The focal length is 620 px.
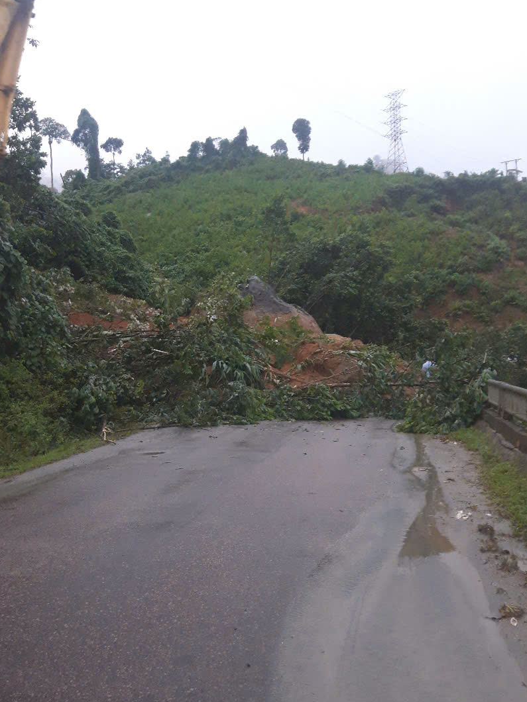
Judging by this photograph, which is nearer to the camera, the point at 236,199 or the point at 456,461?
the point at 456,461

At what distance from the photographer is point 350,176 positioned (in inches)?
2147

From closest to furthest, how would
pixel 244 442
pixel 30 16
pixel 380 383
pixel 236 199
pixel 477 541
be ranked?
1. pixel 30 16
2. pixel 477 541
3. pixel 244 442
4. pixel 380 383
5. pixel 236 199

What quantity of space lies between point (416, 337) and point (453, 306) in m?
7.76

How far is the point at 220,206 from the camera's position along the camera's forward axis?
45.5 m

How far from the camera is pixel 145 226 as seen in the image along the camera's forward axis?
142 ft

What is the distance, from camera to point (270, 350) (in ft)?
54.9

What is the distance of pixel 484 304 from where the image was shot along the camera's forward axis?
35500 millimetres

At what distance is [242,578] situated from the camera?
4353mm

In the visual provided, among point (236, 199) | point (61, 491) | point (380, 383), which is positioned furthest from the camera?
point (236, 199)

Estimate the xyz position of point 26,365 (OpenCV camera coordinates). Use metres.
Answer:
(-4.26, 0.27, 11.13)

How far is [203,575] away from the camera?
4397mm

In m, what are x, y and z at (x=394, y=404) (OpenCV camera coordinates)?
(3.17, 1.31, 15.02)

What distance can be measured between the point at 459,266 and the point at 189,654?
123ft

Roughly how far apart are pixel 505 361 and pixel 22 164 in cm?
1690

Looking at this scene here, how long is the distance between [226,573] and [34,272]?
384 inches

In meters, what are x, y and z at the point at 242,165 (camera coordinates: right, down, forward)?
(-1.98, -17.38, 58.12)

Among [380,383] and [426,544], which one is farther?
[380,383]

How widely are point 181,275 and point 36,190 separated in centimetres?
1230

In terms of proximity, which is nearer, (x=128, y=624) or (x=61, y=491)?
(x=128, y=624)

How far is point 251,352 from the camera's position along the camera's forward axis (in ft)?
51.0

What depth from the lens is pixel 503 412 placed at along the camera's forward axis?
9.12 m

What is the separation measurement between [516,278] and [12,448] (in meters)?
35.0
